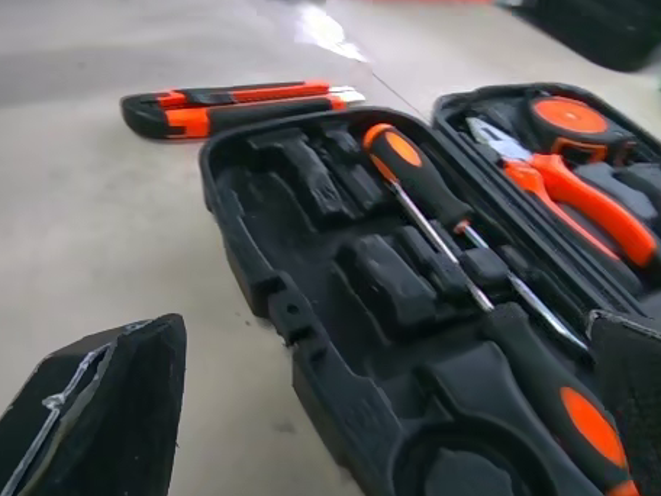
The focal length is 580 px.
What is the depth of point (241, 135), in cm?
29.8
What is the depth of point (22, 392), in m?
0.068
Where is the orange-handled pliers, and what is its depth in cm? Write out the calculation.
Position in the image: (544, 176)
Edges: (474, 117), (652, 262)
Apparent size = √((652 − 474)² + (262 − 117)²) = 230 px
Actual size ≈ 12.9 cm
Distance from the camera = focal length × actual size / apparent size = 580 × 12.9 / 230 = 32.5 cm
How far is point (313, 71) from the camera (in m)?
0.406
